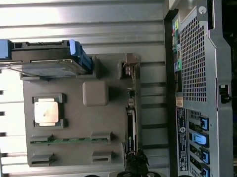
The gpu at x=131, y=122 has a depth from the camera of 0.29m.
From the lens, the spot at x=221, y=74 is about 0.20m away.
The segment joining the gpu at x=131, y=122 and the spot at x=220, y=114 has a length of 0.13m.
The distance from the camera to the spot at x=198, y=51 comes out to 0.25m.
